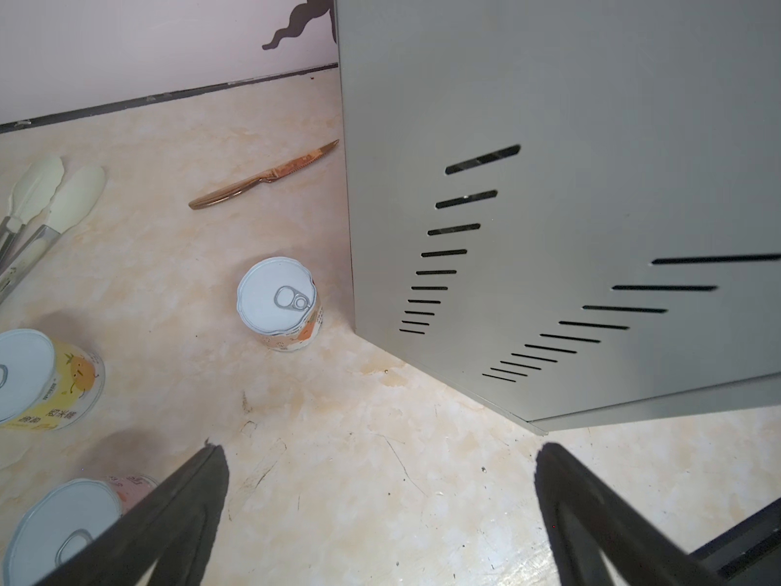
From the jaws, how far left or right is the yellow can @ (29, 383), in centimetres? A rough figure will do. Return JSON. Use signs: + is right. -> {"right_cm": -28}
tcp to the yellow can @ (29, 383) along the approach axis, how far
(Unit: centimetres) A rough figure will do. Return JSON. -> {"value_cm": 15}
